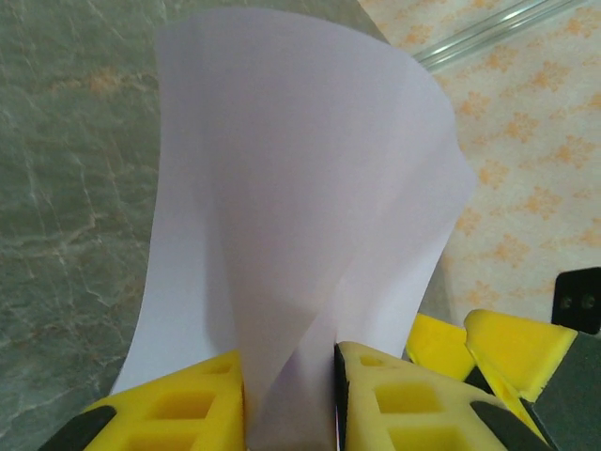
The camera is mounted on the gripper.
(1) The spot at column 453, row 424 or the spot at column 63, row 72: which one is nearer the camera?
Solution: The spot at column 453, row 424
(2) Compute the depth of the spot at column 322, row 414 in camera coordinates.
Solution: 79 mm
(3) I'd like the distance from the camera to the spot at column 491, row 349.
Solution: 153 mm
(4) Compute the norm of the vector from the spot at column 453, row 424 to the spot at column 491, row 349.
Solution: 114 mm
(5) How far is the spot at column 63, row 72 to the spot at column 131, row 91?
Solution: 34 mm
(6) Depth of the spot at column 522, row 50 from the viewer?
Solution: 670 mm
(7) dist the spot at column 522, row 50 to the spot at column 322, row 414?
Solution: 805 mm
